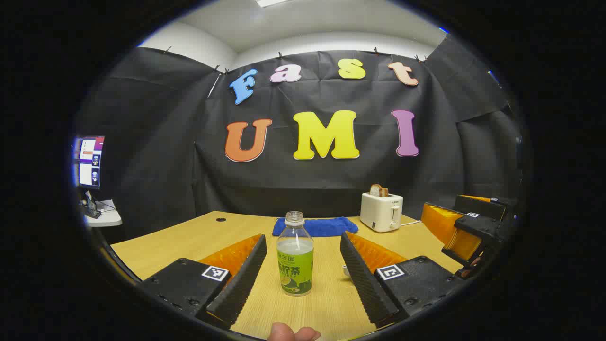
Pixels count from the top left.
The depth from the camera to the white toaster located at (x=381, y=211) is 483mm.
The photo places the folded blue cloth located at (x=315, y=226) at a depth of 552mm.
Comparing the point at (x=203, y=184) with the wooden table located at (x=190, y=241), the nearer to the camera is the wooden table located at (x=190, y=241).
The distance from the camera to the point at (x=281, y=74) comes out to 827mm.
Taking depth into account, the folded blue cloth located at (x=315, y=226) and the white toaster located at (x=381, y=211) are 261mm apart.
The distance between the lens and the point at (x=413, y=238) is 383mm.
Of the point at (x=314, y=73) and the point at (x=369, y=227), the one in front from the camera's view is the point at (x=369, y=227).
